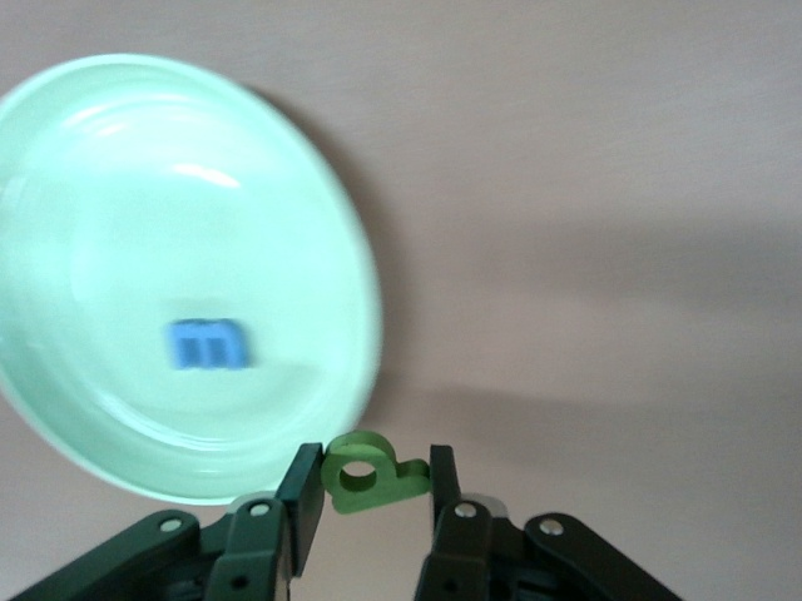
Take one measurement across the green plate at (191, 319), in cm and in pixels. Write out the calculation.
True size ~ 19.3 cm
Edges: (190, 66), (190, 502)
Size in pixels = 502 - 66 = 436 px
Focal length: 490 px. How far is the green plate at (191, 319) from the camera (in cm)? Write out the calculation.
Depth = focal length * true size / size in pixels = 490 * 19.3 / 436 = 21.7 cm
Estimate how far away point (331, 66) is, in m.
0.195
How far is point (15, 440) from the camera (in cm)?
28.2
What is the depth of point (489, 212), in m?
0.200
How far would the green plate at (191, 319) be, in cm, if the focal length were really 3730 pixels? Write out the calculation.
Depth = focal length * true size / size in pixels = 3730 * 19.3 / 436 = 165.1 cm
